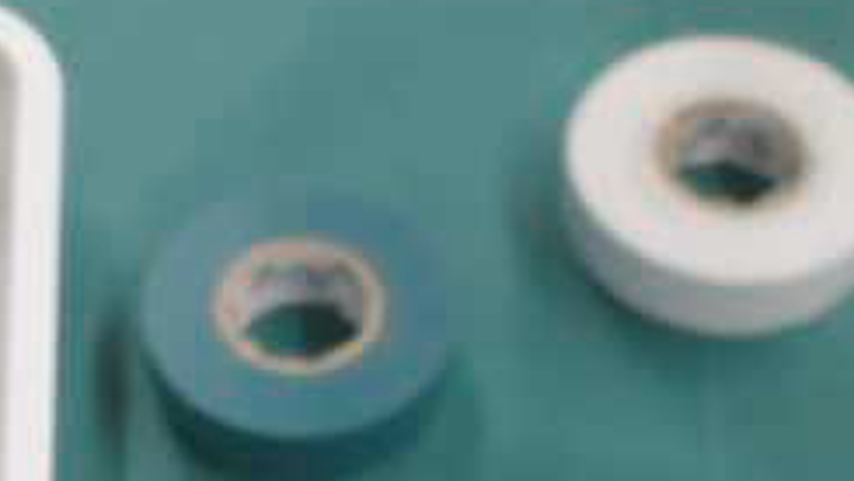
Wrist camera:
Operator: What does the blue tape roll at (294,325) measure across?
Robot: about 6.8 cm
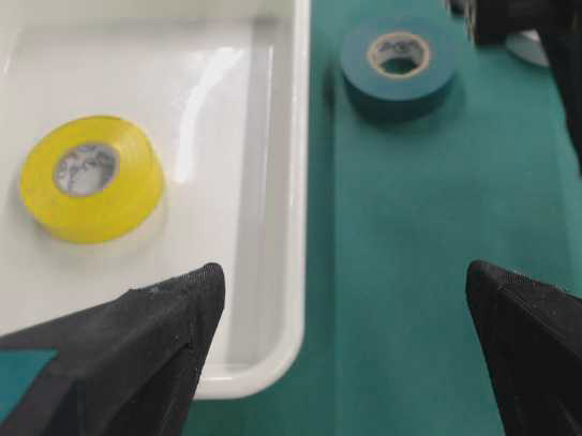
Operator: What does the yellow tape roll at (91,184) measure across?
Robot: about 7.2 cm
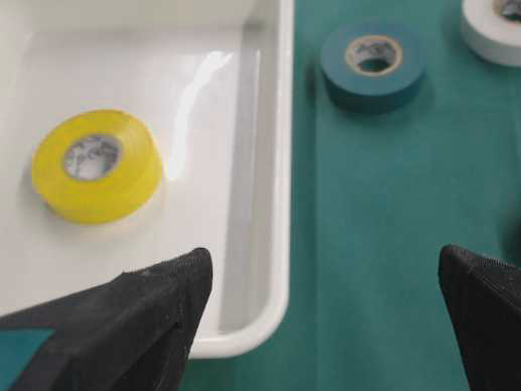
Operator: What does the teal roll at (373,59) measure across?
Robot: about 6.8 cm
